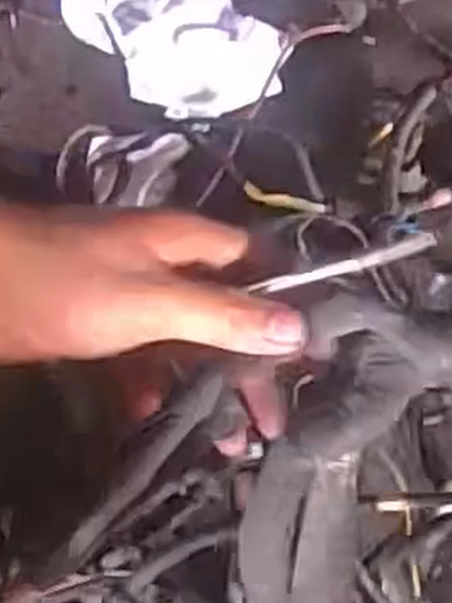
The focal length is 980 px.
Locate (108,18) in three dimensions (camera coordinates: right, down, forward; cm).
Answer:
(-10.7, -25.8, 86.6)

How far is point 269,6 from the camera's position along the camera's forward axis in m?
0.892

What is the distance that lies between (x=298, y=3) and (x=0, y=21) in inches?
10.86

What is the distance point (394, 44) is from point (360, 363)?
0.557 m

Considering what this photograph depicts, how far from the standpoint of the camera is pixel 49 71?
85.8cm

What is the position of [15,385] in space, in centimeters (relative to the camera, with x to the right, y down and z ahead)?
(-15.9, 6.2, 74.6)

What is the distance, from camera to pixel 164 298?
1.165ft

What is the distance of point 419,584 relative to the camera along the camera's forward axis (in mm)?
660

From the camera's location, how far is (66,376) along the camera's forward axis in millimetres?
742

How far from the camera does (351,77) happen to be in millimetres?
853

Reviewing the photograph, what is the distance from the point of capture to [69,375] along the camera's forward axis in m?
0.742

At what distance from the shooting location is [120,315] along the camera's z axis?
13.82 inches

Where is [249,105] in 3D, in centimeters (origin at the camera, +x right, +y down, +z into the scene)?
(2.1, -17.4, 85.6)

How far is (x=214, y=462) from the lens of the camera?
0.709 meters
